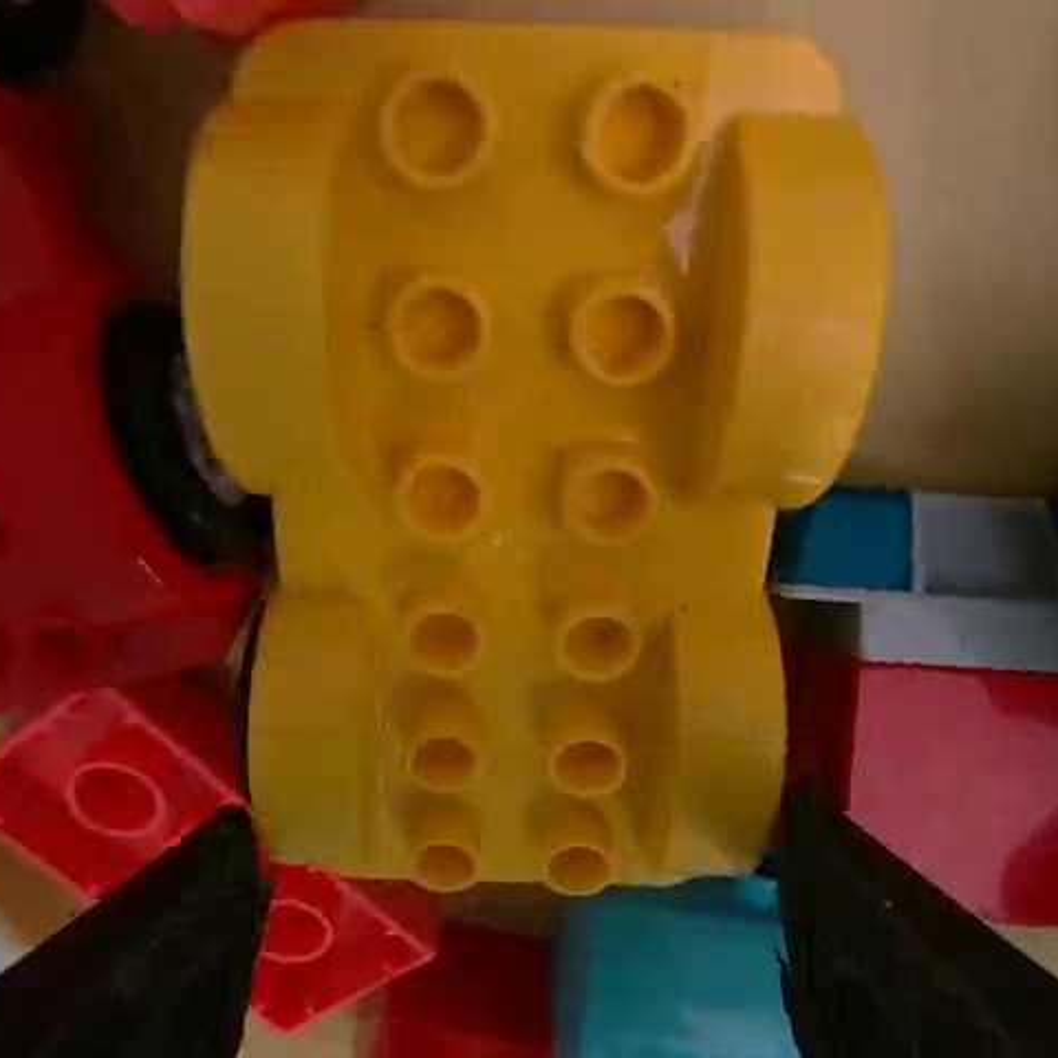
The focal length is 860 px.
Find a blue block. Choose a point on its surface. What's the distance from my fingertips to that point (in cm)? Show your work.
Where the fingertips would meet: at (521, 849), depth ≈ 9.5 cm
Blue block: at (847, 541), depth ≈ 9.3 cm
Ahead = object depth - fingertip depth = 9.3 - 9.5 = -0.2 cm
Right of the fingertips ≈ 3.5 cm
Down from the fingertips ≈ -3.4 cm
Total distance = √(ahead² + right² + down²) = √((-0.2)² + 3.5² + (-3.4)²) = 4.9 cm
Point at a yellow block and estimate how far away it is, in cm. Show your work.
Position in the image: (534, 287)
Edge pixels: (217, 448), (836, 469)
Apparent span = √((836 - 217)² + (469 - 448)²) = 619 px
Real span ≈ 5.6 cm
Depth = focal length · real span / apparent span = 860 · 5.6 / 619 = 7.8 cm
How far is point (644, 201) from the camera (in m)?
0.074
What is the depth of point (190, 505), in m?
0.083
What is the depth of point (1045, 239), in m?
0.095
